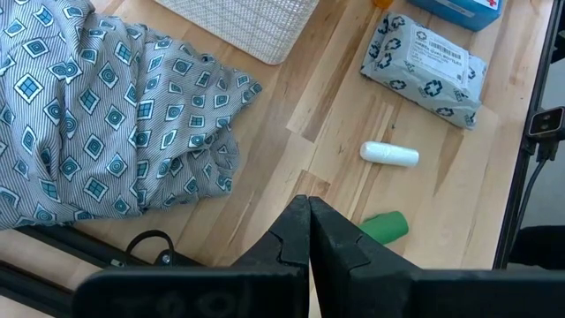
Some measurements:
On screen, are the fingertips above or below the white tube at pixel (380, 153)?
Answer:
In the picture, the fingertips are below the white tube at pixel (380, 153).
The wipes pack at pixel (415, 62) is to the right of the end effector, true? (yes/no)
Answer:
yes
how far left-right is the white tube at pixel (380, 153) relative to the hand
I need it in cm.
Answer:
Estimate: 11.7 cm to the right.
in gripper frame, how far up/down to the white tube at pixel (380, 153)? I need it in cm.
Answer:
In gripper coordinates, the vertical correction needed to align with the white tube at pixel (380, 153) is 6.5 cm down.
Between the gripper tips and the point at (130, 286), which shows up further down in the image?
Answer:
The point at (130, 286) is further down in the image.
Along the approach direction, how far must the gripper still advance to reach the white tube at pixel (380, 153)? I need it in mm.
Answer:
Around 268 mm to go.
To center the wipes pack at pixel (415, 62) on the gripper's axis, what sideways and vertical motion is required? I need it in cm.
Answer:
Shift 17.1 cm to the right and 5.0 cm up.
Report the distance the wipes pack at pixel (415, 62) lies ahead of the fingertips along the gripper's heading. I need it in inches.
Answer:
12.7 in from the fingertips.
